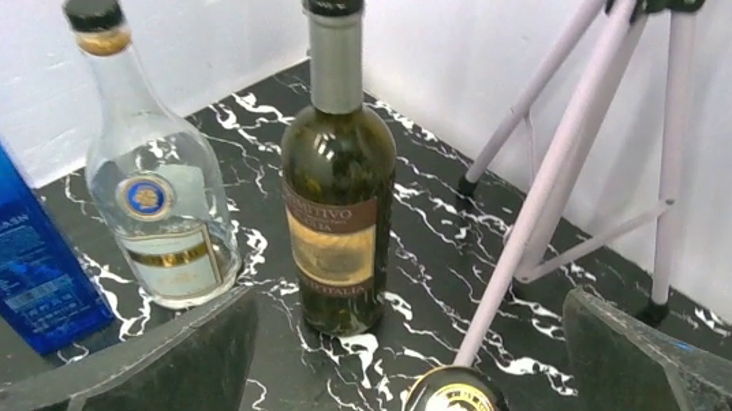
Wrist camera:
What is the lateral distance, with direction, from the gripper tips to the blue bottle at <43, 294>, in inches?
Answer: Approximately 10.6 inches to the left.
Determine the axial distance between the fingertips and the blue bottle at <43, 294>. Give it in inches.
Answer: Close to 5.2 inches.
